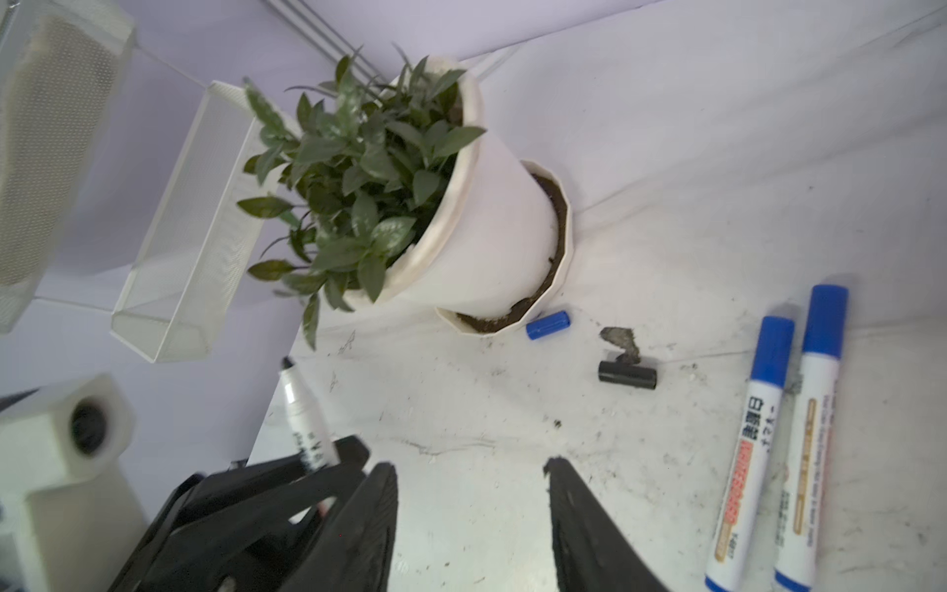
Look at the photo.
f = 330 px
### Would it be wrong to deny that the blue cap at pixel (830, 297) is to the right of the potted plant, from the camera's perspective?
yes

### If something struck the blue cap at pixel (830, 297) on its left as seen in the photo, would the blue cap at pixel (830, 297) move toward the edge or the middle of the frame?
the edge

